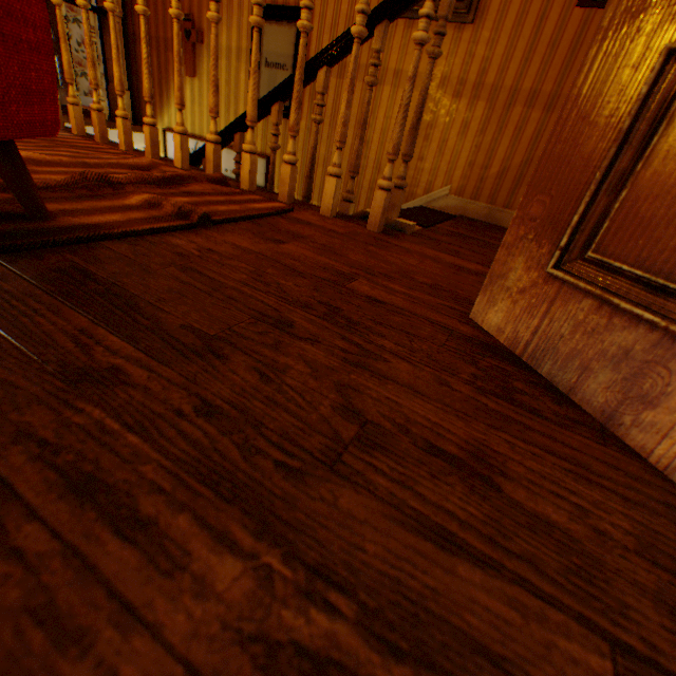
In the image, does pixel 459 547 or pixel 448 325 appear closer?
pixel 459 547

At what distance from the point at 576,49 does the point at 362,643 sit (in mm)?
3996

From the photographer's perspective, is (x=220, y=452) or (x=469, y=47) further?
(x=469, y=47)

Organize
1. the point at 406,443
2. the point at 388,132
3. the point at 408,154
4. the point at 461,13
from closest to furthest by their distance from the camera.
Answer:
the point at 406,443, the point at 408,154, the point at 461,13, the point at 388,132

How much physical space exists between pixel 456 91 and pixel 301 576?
398cm

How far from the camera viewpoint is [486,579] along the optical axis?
0.43 meters

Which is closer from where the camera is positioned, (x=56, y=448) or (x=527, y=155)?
(x=56, y=448)

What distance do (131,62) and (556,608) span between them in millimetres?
7073

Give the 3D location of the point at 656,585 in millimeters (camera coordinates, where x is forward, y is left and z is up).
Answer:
(469, -442, -344)

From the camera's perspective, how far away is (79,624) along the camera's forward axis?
0.32 m

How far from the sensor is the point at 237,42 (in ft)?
13.3

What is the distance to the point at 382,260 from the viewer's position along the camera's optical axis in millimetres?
1568

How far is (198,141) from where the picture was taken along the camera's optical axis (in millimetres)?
4816

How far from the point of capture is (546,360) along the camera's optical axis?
2.98ft

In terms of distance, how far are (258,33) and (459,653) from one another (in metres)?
2.75

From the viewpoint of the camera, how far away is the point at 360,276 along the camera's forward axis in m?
1.32

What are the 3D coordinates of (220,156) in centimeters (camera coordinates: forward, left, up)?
(248, 86, 133)

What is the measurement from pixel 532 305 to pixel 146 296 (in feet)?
3.42

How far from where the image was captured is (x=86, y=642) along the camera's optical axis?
31cm

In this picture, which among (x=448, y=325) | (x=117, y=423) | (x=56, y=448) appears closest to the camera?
(x=56, y=448)

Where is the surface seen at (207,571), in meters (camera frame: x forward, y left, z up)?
(0.38, 0.15, -0.26)

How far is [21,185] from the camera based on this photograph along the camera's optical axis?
1029mm

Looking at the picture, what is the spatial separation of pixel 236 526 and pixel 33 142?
3077mm
